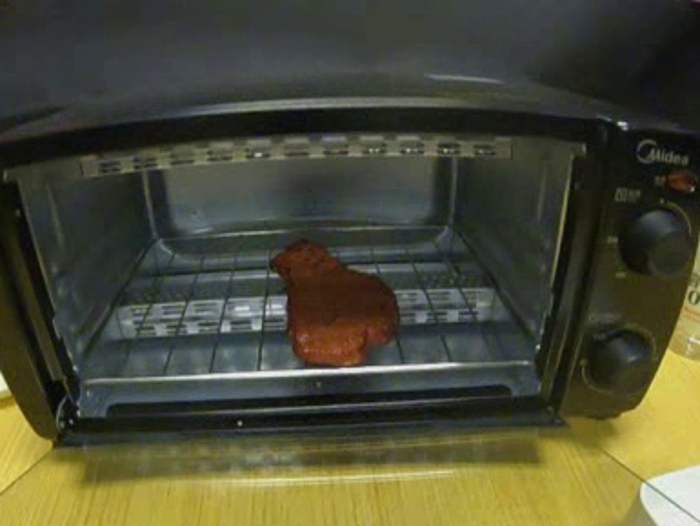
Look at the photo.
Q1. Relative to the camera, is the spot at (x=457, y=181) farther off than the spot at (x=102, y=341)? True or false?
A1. True.

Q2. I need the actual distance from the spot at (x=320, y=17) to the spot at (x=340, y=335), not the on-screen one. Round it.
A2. Somewhere around 41 centimeters.

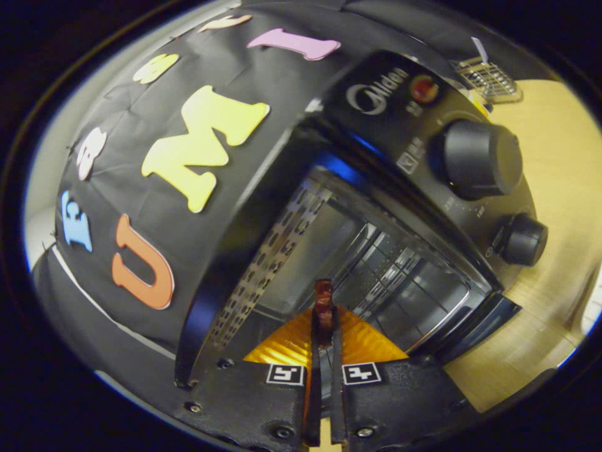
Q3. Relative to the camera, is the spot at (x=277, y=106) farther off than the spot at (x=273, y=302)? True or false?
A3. True.

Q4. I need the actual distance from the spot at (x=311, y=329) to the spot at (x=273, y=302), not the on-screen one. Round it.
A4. Somewhere around 27 centimeters.

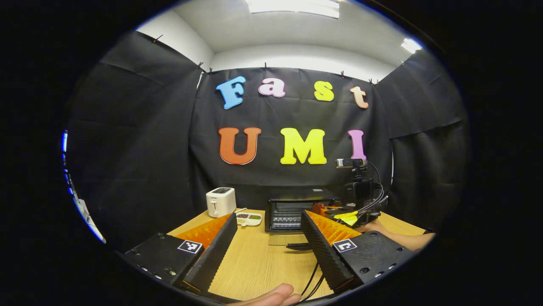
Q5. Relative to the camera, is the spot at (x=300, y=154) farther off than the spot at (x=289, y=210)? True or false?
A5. True.

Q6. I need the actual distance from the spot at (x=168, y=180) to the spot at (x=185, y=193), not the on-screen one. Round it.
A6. Somewhere around 18 centimeters.

